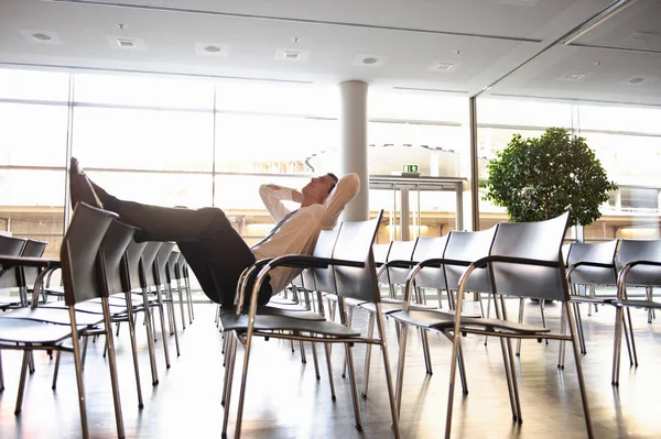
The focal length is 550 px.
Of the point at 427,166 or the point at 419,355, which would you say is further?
the point at 427,166

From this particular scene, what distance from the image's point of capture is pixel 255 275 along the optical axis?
2393mm

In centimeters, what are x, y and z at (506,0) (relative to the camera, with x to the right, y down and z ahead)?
(180, -224, 561)

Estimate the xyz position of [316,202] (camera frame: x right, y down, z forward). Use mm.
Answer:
(-80, -96, 3188)

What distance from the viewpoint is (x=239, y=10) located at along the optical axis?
19.3 feet

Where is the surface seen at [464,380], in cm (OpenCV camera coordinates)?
(64, 77, 263)

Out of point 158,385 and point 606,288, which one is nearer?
point 158,385

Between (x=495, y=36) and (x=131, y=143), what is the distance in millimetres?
5507

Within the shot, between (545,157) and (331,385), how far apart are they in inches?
185

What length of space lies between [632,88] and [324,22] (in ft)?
12.0

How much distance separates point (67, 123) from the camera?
828cm

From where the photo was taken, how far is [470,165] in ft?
30.1

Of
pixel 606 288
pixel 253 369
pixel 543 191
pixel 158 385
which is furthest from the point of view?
pixel 606 288

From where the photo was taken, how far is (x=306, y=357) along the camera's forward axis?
3.61 meters

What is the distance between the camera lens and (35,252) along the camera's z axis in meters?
3.34

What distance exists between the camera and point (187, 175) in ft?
28.5

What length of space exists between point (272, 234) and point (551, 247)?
4.58ft

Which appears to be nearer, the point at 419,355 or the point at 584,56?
the point at 419,355

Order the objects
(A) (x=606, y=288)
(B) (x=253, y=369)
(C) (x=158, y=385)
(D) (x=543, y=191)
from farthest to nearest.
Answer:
1. (A) (x=606, y=288)
2. (D) (x=543, y=191)
3. (B) (x=253, y=369)
4. (C) (x=158, y=385)

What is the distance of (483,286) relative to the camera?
278 cm

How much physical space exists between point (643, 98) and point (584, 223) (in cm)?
154

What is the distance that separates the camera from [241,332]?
1.71 metres

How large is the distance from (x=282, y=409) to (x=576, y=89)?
22.5 ft
